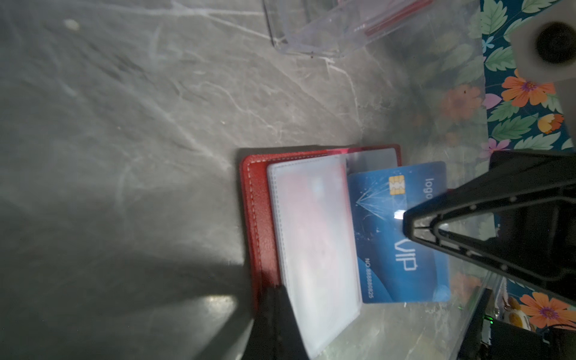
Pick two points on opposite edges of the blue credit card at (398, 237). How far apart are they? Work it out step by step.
Physical size ≈ 8.1 cm
Edge pixels: (396, 167), (400, 302)
Size in pixels = sqrt((400 - 396)^2 + (302 - 167)^2) = 135 px
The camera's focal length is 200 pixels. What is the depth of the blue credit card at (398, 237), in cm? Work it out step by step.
Distance from the camera = focal length * physical size / size in pixels = 200 * 8.1 / 135 = 12.0 cm
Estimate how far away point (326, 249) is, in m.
0.117
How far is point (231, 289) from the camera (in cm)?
9.3
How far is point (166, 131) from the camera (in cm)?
8.1
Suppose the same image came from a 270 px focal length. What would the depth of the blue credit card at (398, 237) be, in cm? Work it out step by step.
Distance from the camera = focal length * physical size / size in pixels = 270 * 8.1 / 135 = 16.2 cm
